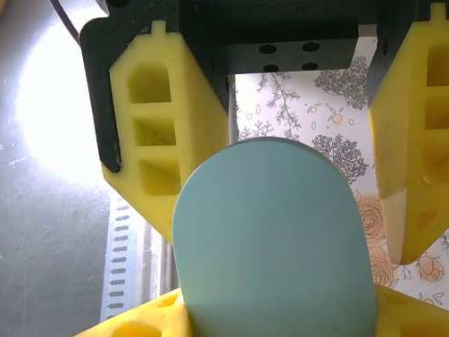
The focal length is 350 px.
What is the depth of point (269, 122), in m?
0.348
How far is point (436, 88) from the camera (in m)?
0.083
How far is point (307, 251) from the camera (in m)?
0.067
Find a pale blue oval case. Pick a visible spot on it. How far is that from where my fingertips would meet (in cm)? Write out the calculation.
Where the fingertips would meet: pixel (281, 305), depth: about 9.3 cm
Pale blue oval case: pixel (271, 253), depth: about 6.8 cm
Forward = object depth - fingertip depth = 6.8 - 9.3 = -2.5 cm
Right of the fingertips: about -0.2 cm
Down from the fingertips: about -2.0 cm
Straight-line distance = sqrt(forward^2 + right^2 + down^2) = sqrt((-2.5)^2 + (-0.2)^2 + (-2.0)^2) = 3.2 cm
